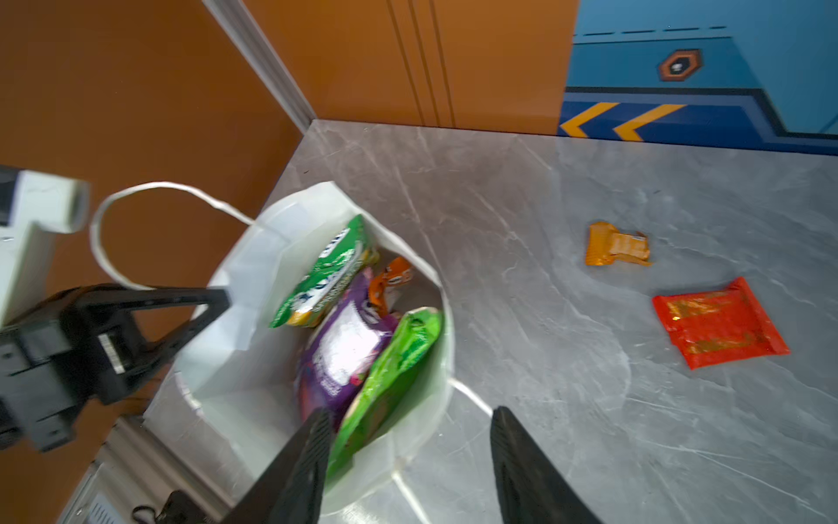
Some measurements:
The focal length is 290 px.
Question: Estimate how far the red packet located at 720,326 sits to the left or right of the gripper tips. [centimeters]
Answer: The lateral shift required before the jaws line up with the red packet located at 720,326 is 36.4 centimeters right.

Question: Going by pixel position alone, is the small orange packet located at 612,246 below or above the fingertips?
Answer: The small orange packet located at 612,246 appears above the fingertips in the shot.

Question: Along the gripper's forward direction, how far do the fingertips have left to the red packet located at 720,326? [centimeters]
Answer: The red packet located at 720,326 lies ahead of the gripper tips, along the gripper axis, by 20.3 centimeters.

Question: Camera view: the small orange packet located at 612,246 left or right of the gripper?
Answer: To bring the tool in line with the small orange packet located at 612,246, nudge it right.

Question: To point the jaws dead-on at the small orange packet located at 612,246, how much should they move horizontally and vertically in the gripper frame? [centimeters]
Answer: The alignment correction needed for the small orange packet located at 612,246 in the end effector's frame is 29.1 centimeters right and 9.0 centimeters down.

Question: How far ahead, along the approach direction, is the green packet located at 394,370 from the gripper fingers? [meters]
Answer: The gripper's remaining advance to be level with the green packet located at 394,370 is 0.124 meters.

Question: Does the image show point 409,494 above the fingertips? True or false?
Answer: False.

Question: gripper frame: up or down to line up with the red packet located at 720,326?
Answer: In gripper coordinates, the vertical direction toward the red packet located at 720,326 is down.

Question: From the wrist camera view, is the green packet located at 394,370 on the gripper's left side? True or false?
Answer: True

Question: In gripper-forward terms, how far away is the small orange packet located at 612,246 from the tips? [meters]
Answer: Projected onto the approach axis, the distance from the fingertips to the small orange packet located at 612,246 comes to 0.309 meters.

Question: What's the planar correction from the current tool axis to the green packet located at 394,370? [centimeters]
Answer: Aligning the claw with the green packet located at 394,370 in the gripper frame takes 1.0 centimeters left and 11.1 centimeters down.

